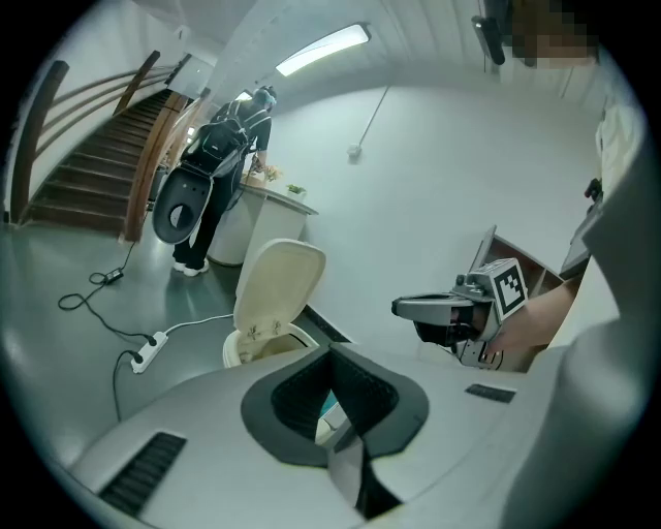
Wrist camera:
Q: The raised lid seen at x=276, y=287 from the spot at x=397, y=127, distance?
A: 1.449 metres.
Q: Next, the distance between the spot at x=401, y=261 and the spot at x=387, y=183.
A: 0.556 metres.
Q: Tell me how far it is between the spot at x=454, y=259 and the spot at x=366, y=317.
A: 0.646 metres.
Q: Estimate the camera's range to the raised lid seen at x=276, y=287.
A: 0.345 metres.
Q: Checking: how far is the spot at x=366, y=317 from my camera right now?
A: 0.989 metres.
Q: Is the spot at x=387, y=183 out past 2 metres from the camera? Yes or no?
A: No.
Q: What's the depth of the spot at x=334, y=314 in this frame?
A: 1.128 metres.
